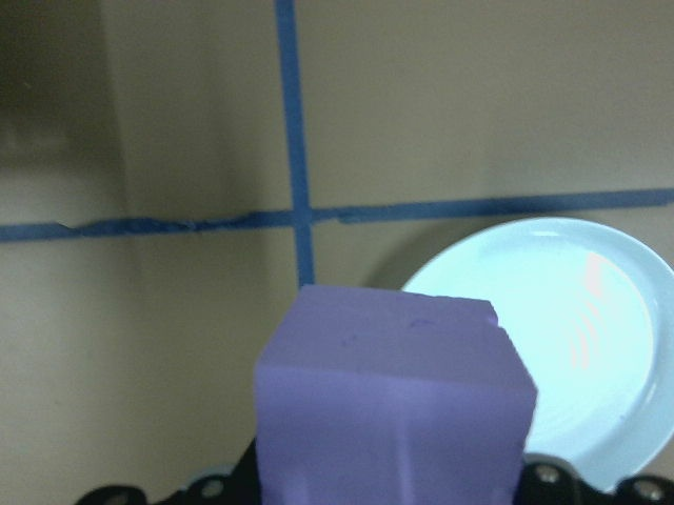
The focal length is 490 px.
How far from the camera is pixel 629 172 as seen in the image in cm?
25.3

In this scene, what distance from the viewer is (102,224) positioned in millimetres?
264

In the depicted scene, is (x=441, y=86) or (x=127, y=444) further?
(x=127, y=444)

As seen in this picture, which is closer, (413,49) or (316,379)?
(316,379)

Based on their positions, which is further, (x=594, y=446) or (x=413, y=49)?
(x=594, y=446)

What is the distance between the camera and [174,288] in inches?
10.74

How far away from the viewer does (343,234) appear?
26.4 cm

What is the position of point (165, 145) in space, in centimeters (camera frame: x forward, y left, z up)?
(25.4, 9.1, 5.5)

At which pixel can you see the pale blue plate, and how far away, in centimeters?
(565, 330), 26.9 centimeters

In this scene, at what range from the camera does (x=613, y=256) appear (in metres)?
0.257

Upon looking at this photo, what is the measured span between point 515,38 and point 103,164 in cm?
22.0

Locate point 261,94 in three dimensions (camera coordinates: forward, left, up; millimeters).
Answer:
(246, 40, 80)

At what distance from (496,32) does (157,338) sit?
0.244 meters

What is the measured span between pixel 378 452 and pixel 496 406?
27 millimetres

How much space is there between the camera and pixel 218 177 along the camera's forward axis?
257 mm

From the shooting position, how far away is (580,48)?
0.239 metres

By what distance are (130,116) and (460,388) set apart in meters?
0.224

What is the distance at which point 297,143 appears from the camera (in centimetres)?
25.2
